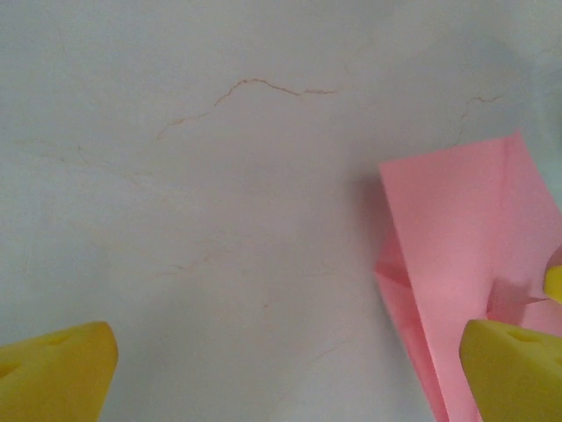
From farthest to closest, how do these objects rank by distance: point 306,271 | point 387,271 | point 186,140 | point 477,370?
1. point 387,271
2. point 306,271
3. point 186,140
4. point 477,370

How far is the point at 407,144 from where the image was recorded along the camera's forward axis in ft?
0.89

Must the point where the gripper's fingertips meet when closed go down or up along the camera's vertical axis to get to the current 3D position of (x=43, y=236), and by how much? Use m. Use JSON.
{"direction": "up", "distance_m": 0.024}

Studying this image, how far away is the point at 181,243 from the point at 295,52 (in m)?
0.14

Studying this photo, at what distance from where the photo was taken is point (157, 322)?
160 mm

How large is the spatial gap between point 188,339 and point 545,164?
43.3 centimetres

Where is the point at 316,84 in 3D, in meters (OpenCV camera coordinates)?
(0.023, -0.084, 0.230)

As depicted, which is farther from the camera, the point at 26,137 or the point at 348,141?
the point at 348,141

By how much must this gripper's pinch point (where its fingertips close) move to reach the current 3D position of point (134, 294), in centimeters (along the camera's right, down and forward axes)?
(-6.8, 0.3, 6.3)

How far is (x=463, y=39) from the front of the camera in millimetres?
337

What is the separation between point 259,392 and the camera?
180mm

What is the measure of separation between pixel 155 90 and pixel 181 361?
0.439 feet

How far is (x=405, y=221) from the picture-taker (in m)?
0.19

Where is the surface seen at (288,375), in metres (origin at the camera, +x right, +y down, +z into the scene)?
(0.004, 0.091, 0.190)

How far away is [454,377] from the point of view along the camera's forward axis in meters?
0.19

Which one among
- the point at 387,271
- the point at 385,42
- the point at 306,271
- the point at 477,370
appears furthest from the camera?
the point at 385,42

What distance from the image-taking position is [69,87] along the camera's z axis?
0.505ft

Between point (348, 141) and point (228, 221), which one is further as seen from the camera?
point (348, 141)

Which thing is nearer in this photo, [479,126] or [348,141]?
[348,141]

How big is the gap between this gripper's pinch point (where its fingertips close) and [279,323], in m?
0.10

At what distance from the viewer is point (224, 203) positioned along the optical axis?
0.18m

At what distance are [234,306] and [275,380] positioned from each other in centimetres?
4.7

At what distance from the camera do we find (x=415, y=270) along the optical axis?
0.617ft

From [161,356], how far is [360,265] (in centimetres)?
13.2

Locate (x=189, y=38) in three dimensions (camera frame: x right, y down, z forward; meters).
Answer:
(-0.050, -0.094, 0.187)

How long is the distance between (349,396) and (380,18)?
0.913 ft

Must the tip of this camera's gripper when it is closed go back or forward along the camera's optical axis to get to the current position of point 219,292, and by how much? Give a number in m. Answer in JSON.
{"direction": "forward", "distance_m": 0.083}
